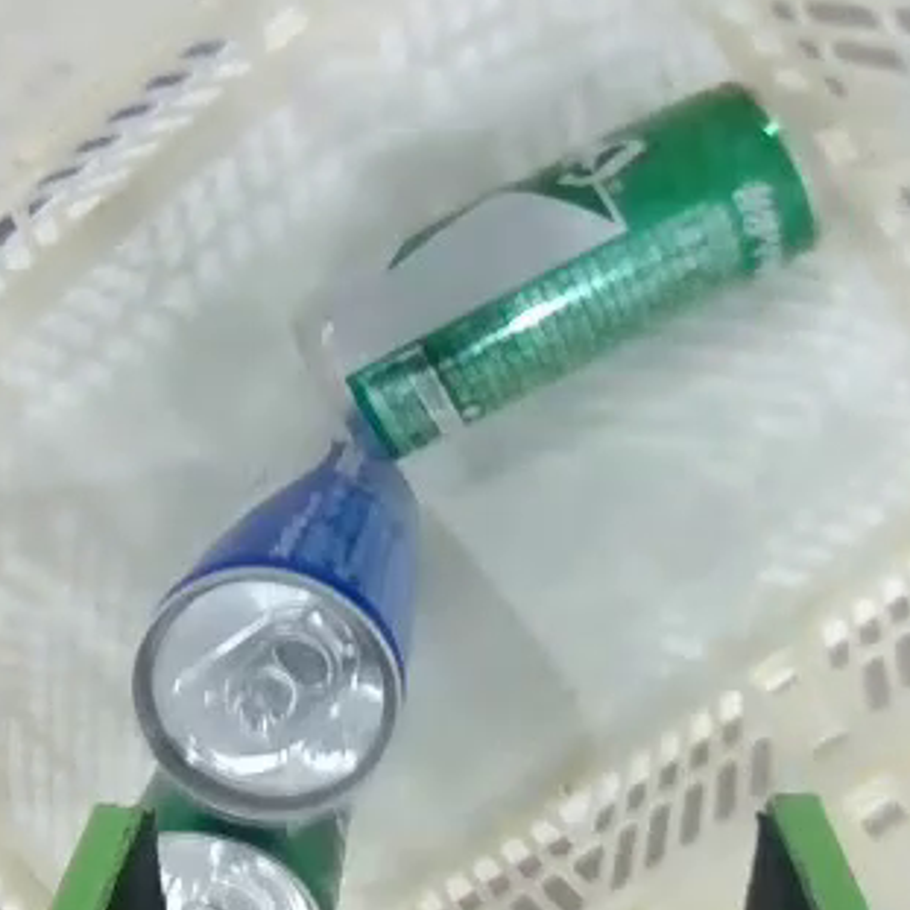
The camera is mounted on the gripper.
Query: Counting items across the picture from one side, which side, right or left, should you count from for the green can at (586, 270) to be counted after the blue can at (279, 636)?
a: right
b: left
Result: b
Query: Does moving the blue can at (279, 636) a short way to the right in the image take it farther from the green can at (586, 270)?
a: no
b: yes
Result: a
